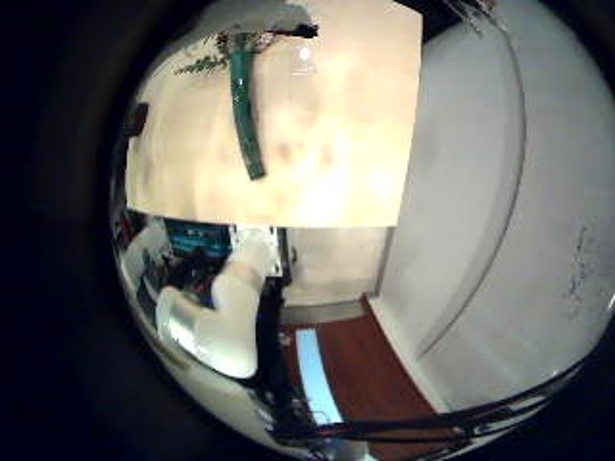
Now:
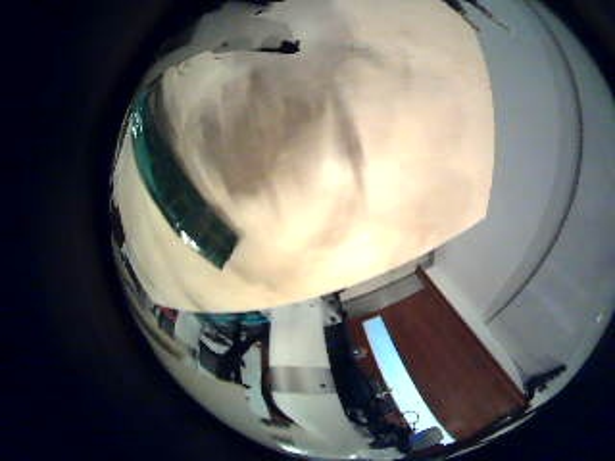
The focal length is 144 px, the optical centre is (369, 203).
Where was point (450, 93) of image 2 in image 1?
[376, 149]
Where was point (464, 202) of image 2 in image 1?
[376, 206]
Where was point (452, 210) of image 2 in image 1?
[367, 206]
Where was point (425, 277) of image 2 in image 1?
[368, 308]
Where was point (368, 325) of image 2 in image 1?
[301, 334]
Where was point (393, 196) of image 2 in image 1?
[336, 184]
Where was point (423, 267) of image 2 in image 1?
[368, 298]
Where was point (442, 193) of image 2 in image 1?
[362, 193]
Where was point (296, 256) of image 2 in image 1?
[285, 194]
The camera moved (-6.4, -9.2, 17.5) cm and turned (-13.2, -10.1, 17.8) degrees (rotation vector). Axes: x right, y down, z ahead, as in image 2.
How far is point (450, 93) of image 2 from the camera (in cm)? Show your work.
In image 1: (376, 149)
Lens distortion: too large to triangulate
Estimated depth ≈ 11.4 cm
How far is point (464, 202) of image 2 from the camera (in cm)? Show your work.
In image 1: (376, 206)
Lens distortion: too large to triangulate
Estimated depth ≈ 18.3 cm
